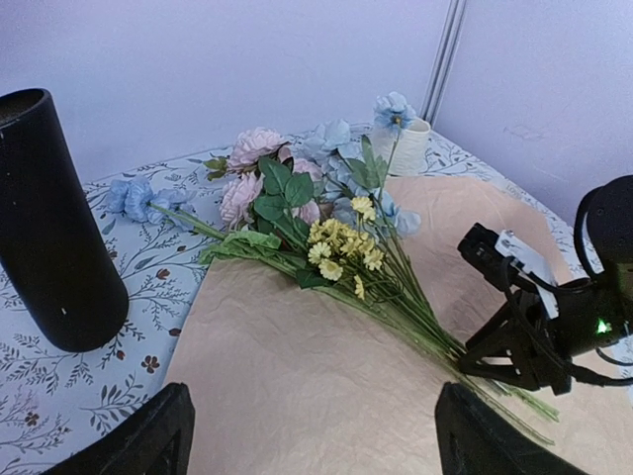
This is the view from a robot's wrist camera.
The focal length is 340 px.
Sweeping your eyes across this photo in one direction, from which side, left or right, should you start so that the pale blue bloom at [392, 108] is seen before the black vase at [55, 261]?
right
If the rule is 'grab the black vase at [55, 261] unless it is closer to the camera than the pale blue bloom at [392, 108]', should the black vase at [55, 261] be grabbed?
no
If you stood opposite the camera facing the lens, which side is the black vase at [55, 261] on, right or left?
right
